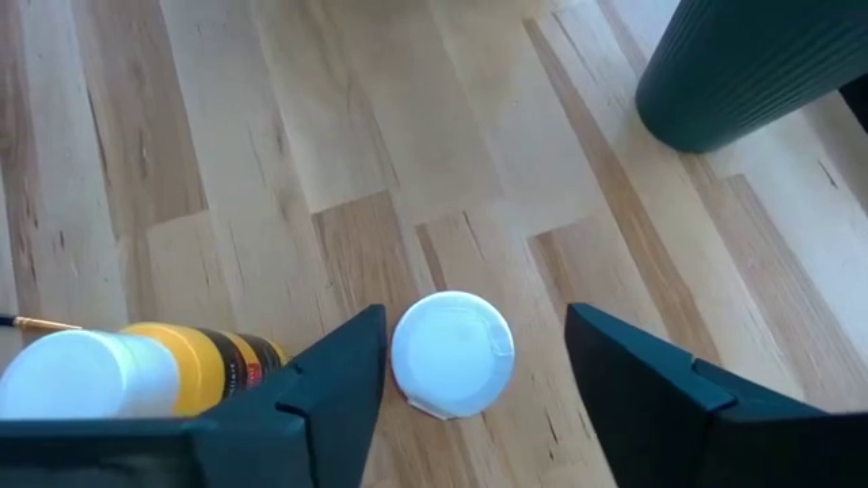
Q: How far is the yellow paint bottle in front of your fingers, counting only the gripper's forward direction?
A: 14 millimeters
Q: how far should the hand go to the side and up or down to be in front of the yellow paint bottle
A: Left by 76 millimeters, down by 23 millimeters
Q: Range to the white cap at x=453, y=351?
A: 95 millimeters
